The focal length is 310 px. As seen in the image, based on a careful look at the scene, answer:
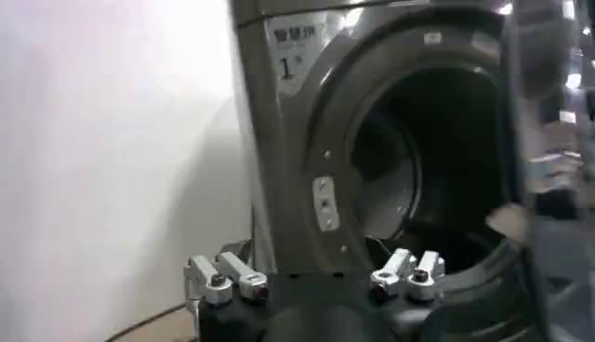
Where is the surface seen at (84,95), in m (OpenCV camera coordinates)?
(-0.798, -0.297, 1.133)

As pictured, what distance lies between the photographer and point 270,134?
48.9 centimetres

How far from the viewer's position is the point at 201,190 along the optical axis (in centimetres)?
129.6

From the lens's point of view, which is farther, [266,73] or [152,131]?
[152,131]

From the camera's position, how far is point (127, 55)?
118.5cm

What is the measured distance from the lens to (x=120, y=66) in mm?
1178

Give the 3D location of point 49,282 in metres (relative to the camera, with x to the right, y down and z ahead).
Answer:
(-0.879, 0.379, 1.077)

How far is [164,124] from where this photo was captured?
1244mm

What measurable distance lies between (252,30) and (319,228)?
332 millimetres

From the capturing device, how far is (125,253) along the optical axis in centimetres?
118.4

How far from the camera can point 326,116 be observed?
0.484 m

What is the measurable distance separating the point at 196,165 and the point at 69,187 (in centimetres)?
45.5

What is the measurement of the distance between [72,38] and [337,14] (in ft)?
3.619

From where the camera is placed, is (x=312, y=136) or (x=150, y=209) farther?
(x=150, y=209)

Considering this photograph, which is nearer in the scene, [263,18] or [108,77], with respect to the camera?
[263,18]

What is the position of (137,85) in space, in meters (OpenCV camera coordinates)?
(-0.636, -0.355, 1.204)

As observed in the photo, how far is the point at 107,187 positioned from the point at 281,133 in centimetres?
98.9

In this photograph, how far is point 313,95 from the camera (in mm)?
481

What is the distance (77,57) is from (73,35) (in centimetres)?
7.3

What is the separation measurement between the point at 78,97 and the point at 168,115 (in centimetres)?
31.3

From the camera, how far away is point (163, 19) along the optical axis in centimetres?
121.1
